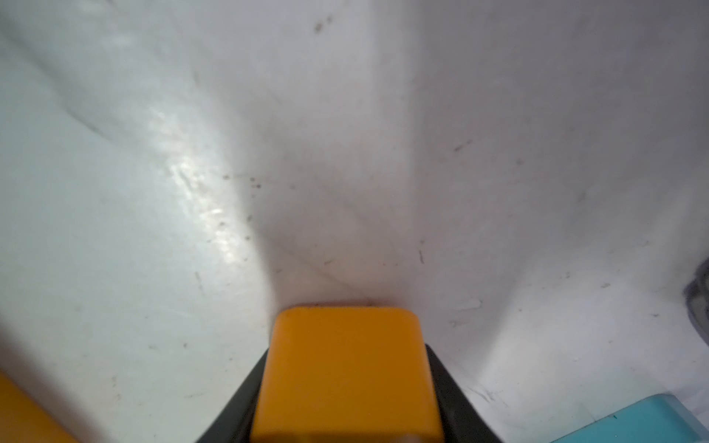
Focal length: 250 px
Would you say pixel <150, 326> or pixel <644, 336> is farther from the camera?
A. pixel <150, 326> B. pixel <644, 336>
B
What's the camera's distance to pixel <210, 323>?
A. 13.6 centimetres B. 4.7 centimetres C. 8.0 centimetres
C
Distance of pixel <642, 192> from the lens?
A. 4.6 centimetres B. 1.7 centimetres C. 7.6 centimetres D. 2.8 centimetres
C
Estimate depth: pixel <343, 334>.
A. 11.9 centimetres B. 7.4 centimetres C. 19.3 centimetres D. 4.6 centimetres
B
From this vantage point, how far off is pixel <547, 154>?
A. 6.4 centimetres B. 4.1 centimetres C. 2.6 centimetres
A
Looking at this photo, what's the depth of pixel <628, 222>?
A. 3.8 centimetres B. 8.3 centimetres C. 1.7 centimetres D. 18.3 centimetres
B
